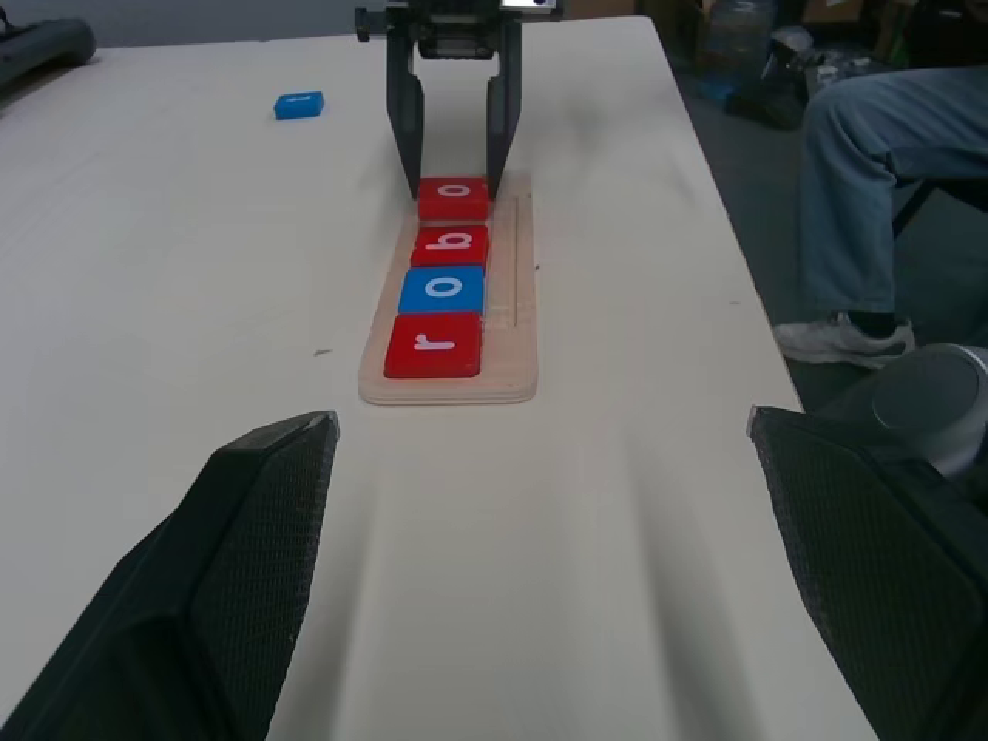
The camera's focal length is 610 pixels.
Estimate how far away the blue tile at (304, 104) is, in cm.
43.1
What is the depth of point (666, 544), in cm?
16.4
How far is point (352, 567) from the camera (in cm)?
16.3
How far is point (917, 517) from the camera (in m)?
0.065
